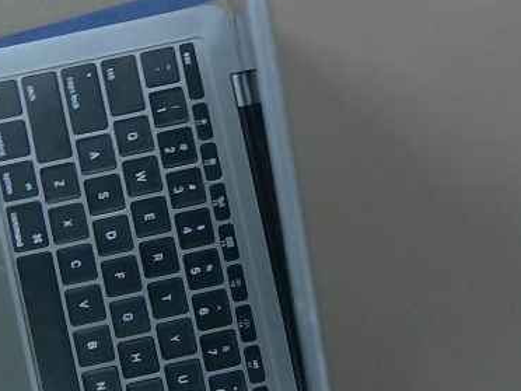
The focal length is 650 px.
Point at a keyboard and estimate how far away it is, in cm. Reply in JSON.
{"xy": [108, 166], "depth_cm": 29.7}
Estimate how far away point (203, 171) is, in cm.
29.9
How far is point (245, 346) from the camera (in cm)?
29.5
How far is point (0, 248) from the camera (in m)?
0.29
